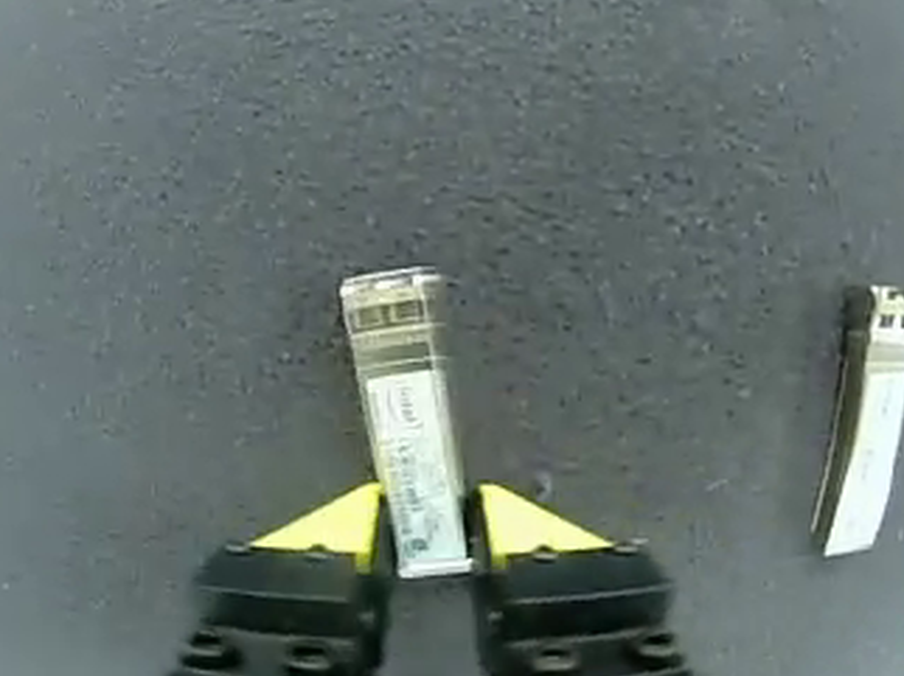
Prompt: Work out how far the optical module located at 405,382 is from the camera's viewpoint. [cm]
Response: 10 cm

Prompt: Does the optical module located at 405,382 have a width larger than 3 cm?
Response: no

